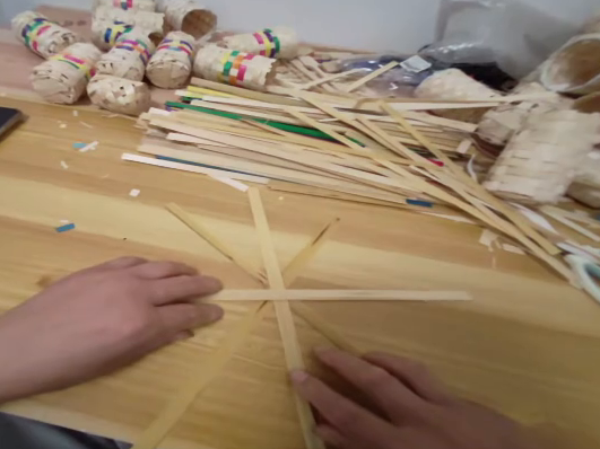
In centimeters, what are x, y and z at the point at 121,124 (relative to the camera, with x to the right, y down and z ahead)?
(-21.4, -16.0, 38.3)

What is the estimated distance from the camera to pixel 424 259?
365 mm

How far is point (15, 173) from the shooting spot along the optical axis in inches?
11.56

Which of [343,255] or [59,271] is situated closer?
[59,271]

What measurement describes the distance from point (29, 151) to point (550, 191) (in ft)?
1.703

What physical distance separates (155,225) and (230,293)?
104 millimetres

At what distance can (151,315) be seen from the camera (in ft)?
0.640

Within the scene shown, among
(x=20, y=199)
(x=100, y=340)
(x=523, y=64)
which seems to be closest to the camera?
(x=100, y=340)

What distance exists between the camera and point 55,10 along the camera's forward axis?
1.752 feet

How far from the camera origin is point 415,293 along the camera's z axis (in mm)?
335

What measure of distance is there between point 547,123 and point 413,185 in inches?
5.31

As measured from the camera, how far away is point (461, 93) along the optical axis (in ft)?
1.677

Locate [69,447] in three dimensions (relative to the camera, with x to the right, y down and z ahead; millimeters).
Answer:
(-226, 293, 325)

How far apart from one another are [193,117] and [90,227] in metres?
0.212

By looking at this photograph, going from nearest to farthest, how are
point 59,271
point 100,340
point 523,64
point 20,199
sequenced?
point 100,340 < point 59,271 < point 20,199 < point 523,64

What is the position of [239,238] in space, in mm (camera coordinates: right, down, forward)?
(-56, 16, 317)

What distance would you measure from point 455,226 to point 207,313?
0.281 m

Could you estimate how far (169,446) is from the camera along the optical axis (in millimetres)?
207

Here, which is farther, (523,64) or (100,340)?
(523,64)

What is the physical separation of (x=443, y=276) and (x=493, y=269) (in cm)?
5.4

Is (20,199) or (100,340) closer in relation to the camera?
(100,340)

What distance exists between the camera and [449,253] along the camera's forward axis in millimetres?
380

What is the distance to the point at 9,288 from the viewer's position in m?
0.227
